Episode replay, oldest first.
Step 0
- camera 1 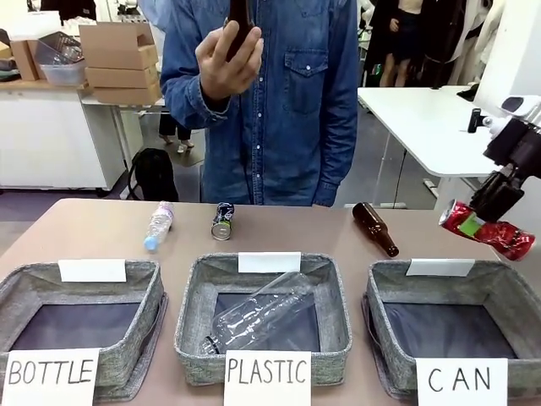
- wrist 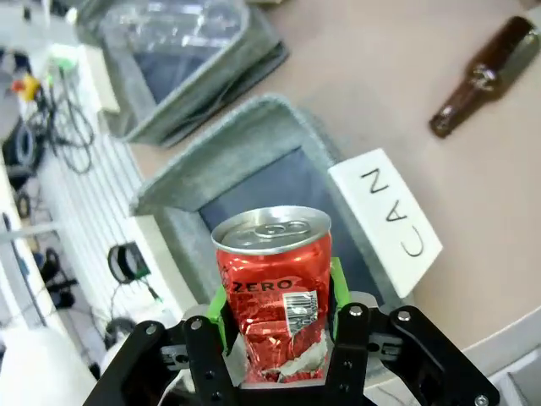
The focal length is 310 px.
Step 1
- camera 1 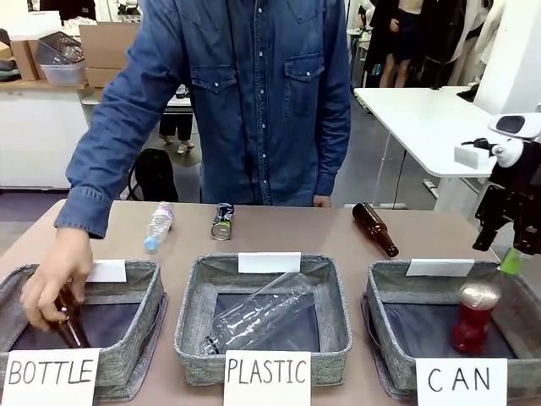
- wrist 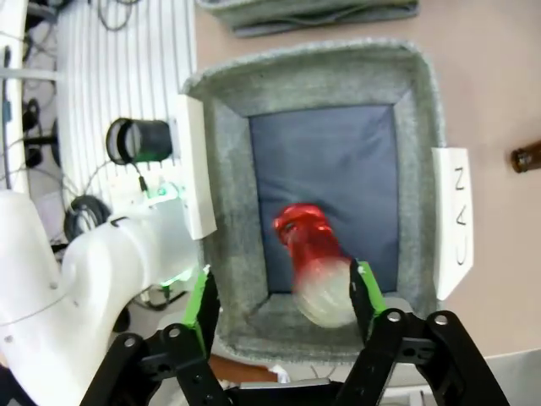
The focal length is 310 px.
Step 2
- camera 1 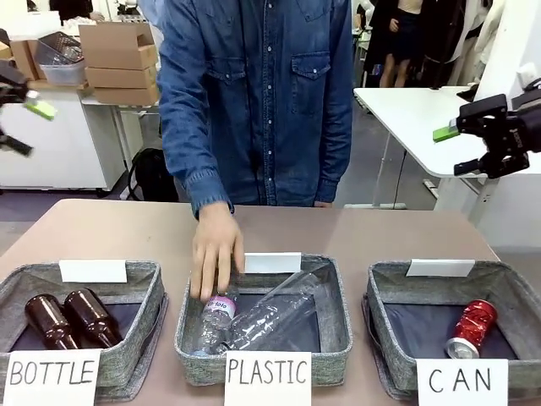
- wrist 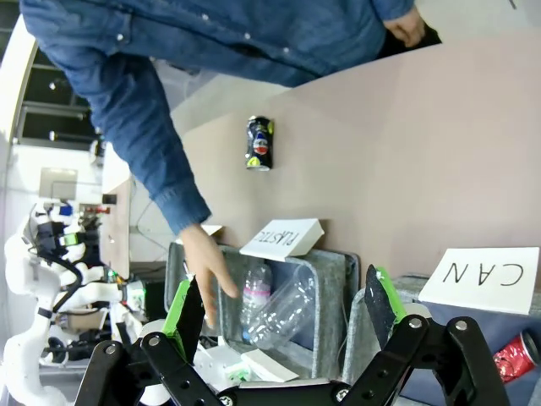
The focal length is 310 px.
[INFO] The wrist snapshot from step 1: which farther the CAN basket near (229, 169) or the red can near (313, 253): the CAN basket
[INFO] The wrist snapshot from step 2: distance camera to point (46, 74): 4308 millimetres
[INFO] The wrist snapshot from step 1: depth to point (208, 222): 291 millimetres
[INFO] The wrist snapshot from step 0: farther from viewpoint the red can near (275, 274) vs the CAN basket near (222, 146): the CAN basket
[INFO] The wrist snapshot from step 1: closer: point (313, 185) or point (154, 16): point (313, 185)
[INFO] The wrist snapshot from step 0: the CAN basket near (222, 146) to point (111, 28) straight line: 317 millimetres
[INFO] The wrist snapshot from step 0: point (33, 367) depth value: 255 millimetres
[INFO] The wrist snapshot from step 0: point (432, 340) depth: 86 millimetres
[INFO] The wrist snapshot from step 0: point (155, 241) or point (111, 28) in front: point (155, 241)
